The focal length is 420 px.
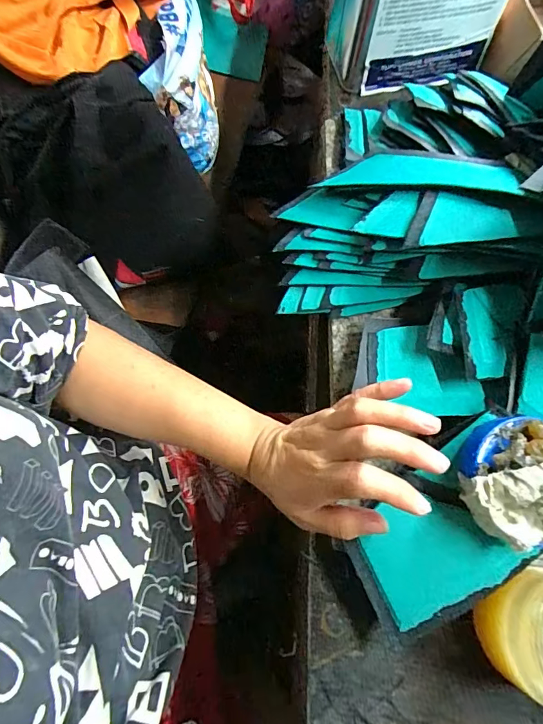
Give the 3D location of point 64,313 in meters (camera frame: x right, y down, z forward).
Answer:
(-0.166, -0.040, 0.324)

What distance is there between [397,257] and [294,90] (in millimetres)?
1418

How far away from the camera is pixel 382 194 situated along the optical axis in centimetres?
34.7

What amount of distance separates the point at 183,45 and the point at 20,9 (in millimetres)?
213

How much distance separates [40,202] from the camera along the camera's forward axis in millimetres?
516

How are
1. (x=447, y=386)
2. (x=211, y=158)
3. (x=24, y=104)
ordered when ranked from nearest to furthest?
(x=447, y=386), (x=24, y=104), (x=211, y=158)

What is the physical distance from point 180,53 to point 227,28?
1.198ft

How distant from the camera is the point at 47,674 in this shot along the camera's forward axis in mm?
229

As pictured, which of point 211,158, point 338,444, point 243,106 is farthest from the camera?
point 243,106

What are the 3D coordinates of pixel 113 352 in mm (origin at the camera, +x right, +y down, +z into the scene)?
(-135, -9, 347)

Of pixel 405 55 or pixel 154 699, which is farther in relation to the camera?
pixel 405 55

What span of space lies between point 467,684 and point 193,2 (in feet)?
2.799

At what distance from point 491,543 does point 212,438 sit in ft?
0.668

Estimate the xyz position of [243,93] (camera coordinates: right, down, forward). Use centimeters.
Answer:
(-6.0, -56.2, 81.8)

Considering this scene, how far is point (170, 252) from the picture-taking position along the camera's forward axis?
0.575m

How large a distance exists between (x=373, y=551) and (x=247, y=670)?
38.8cm

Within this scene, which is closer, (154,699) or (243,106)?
(154,699)

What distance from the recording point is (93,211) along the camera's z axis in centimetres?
51.2

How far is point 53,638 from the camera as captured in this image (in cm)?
24.8

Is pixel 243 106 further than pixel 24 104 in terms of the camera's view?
Yes

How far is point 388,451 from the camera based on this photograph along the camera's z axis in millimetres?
255

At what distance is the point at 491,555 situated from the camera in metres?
0.275

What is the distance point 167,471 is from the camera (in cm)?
45.9
